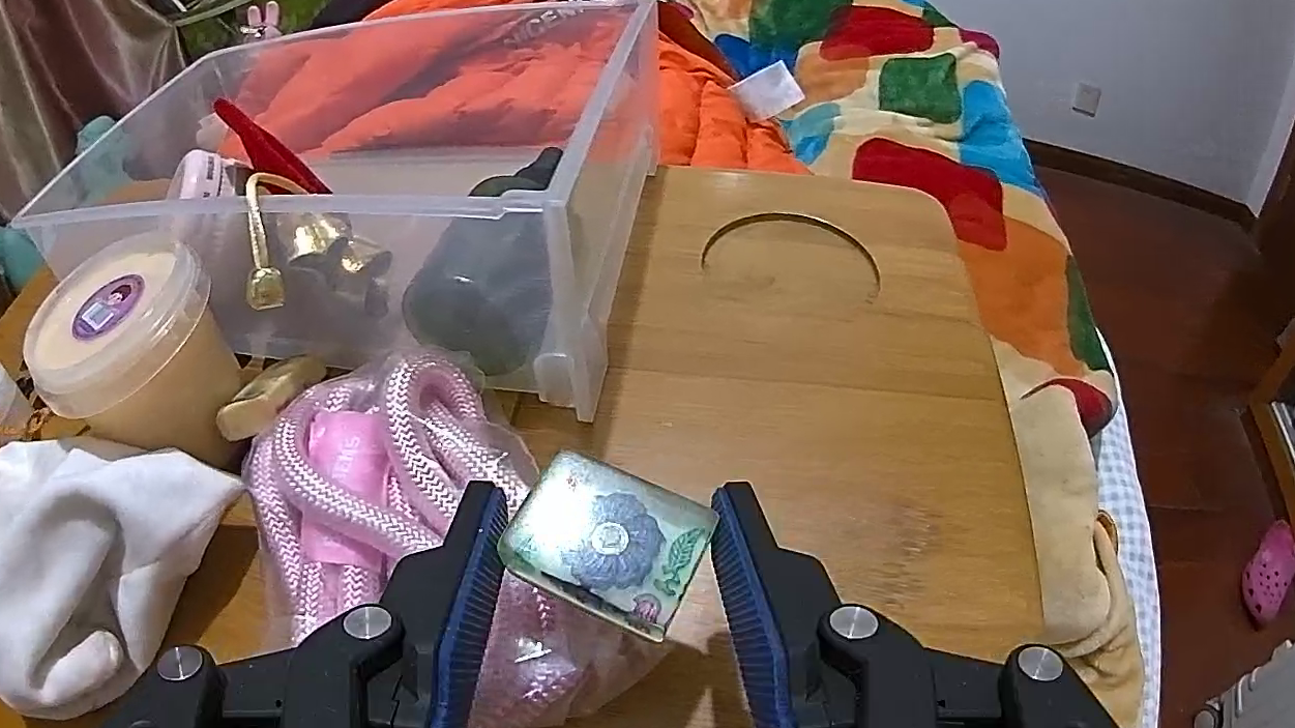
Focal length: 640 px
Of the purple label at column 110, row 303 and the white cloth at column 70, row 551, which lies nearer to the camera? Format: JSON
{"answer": "white cloth"}
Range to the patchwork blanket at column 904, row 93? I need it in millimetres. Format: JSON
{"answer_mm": 606}
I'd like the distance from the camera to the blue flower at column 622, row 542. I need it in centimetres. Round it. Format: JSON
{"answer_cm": 11}
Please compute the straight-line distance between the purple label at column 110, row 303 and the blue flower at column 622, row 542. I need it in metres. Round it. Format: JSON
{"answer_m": 0.17}
